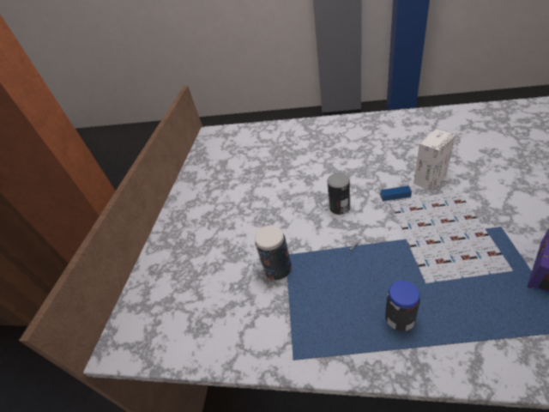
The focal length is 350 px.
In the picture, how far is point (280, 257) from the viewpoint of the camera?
87.8 cm

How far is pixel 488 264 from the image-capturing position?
87.0 centimetres

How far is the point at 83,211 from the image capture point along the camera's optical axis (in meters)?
1.493

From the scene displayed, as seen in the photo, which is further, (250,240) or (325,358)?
(250,240)

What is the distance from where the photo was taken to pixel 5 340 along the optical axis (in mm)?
1948

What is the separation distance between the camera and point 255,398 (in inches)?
59.57

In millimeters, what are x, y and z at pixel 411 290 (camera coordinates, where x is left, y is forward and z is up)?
(-290, 734, -179)

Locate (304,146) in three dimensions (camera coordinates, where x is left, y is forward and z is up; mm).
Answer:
(-120, 1372, 236)

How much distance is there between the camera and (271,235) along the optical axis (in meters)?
0.868

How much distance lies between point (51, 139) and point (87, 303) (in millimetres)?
718

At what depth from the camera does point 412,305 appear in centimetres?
71.3

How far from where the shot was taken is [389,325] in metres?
0.796

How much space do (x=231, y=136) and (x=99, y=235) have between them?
0.757 meters

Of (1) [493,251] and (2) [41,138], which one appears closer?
(1) [493,251]

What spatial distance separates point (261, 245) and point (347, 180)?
33.5 cm

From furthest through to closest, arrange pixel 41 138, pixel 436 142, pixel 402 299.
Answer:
pixel 41 138
pixel 436 142
pixel 402 299

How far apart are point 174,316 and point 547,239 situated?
3.036 feet
